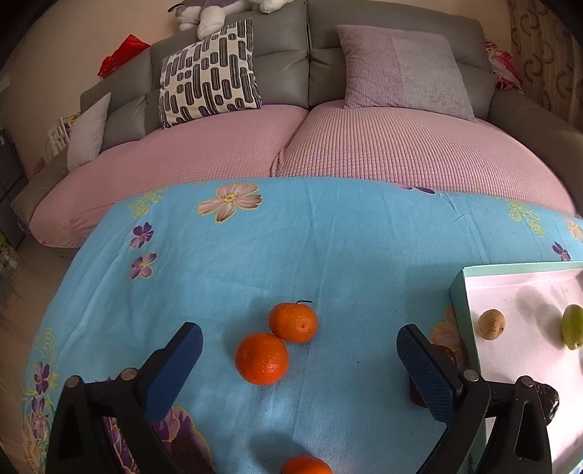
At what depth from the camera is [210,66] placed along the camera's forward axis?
588 mm

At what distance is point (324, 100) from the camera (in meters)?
0.734

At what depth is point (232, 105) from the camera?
645mm

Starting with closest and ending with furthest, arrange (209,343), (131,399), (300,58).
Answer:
1. (131,399)
2. (209,343)
3. (300,58)

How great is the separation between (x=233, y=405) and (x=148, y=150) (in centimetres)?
68.3

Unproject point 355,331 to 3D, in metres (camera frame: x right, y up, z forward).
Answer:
(0.050, -0.073, 0.165)

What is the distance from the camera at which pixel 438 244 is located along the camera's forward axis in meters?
0.209

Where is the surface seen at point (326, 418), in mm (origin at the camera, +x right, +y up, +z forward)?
(23, -120, 121)

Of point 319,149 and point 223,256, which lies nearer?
point 223,256

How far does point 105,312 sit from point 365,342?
27.4 cm

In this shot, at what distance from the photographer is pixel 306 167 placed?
14.92 inches

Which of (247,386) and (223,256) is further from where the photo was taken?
(223,256)

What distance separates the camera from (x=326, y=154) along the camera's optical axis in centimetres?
38.4

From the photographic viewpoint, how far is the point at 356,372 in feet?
0.467

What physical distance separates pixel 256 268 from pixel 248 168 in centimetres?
25.4

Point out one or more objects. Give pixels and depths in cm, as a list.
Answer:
- tray [458, 288]: 15.3 cm
- pink-covered grey sofa [371, 146]: 37.7 cm
- dark date [445, 355]: 6.9 cm

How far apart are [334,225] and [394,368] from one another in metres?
0.152

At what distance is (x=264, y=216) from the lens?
26.6cm
